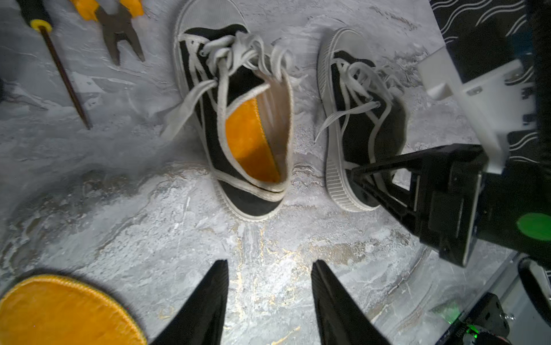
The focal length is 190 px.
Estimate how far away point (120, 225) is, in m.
0.188
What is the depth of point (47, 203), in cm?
17.3
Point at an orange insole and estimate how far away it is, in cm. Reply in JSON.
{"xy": [247, 141], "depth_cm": 20.4}
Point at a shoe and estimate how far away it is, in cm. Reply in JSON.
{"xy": [366, 120], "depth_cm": 26.0}
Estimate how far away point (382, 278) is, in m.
0.281
